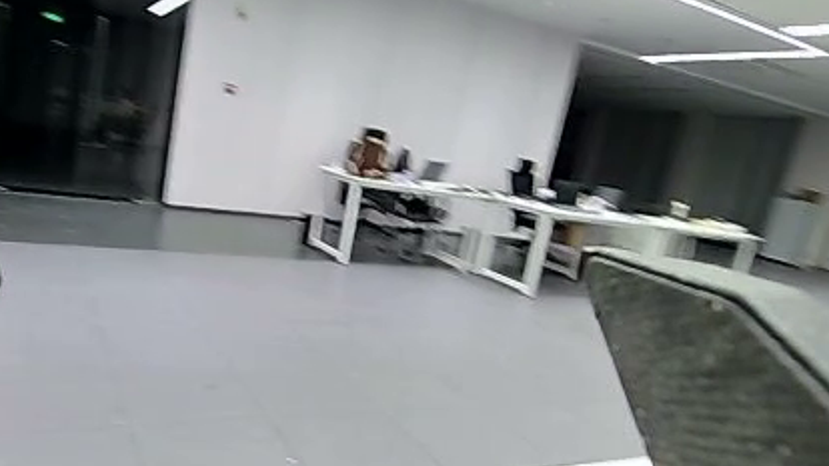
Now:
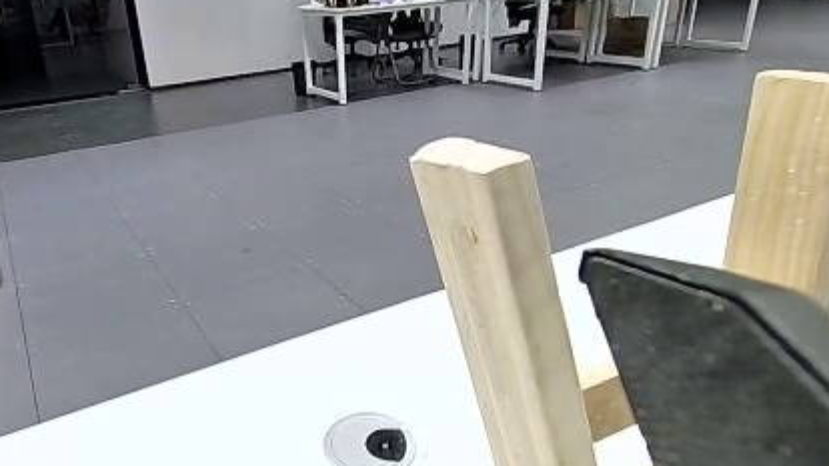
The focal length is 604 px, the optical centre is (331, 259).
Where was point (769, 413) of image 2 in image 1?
on the gripper
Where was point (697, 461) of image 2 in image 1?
on the gripper
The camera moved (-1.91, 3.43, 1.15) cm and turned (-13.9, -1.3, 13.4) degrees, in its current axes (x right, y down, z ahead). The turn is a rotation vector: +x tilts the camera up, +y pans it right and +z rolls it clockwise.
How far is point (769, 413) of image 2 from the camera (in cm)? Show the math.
Match in image 1: it moves with the camera, so can't triangulate
Depth by eye ≈ 6.0 cm
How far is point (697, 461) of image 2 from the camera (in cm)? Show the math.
Match in image 1: it moves with the camera, so can't triangulate
Depth by eye ≈ 7.4 cm
